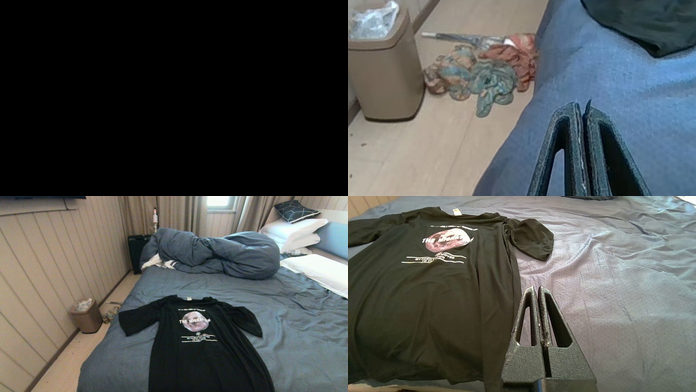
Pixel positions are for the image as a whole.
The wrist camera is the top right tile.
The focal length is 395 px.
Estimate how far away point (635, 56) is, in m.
0.489
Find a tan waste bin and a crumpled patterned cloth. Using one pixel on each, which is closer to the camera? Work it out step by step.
Tan waste bin: at (379, 67), depth ~ 116.5 cm
Crumpled patterned cloth: at (482, 73), depth ~ 139.5 cm
Depths: 116.5 < 139.5
Closer to the camera: tan waste bin
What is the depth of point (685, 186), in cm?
38.0
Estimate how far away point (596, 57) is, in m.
0.497
